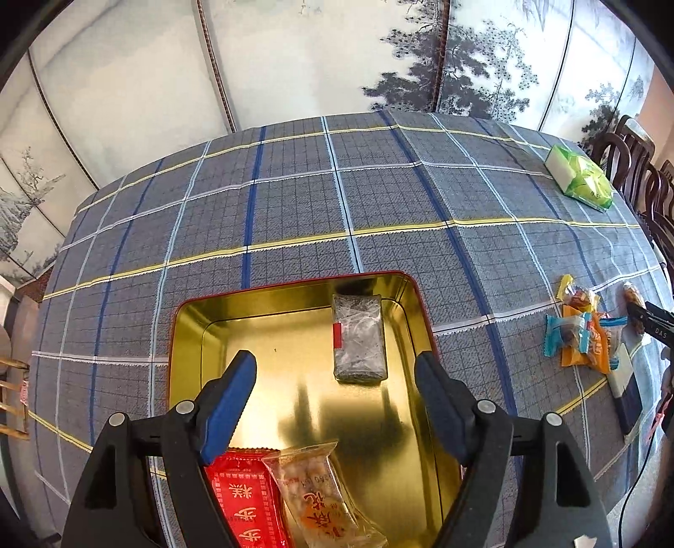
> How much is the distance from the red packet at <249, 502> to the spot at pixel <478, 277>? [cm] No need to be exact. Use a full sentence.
Taking depth into account, the red packet at <249, 502> and the spot at pixel <478, 277> are 27 cm apart.
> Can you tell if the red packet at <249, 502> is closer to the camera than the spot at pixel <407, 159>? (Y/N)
Y
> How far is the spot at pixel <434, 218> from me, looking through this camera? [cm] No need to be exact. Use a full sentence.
The spot at pixel <434, 218> is at a depth of 26 cm.
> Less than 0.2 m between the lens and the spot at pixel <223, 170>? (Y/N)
N
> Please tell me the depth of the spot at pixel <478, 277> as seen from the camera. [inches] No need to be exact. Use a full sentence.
The spot at pixel <478, 277> lies at roughly 9 in from the camera.
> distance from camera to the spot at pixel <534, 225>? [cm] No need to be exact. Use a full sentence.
Along the camera's viewing axis, the spot at pixel <534, 225> is 25 cm out.
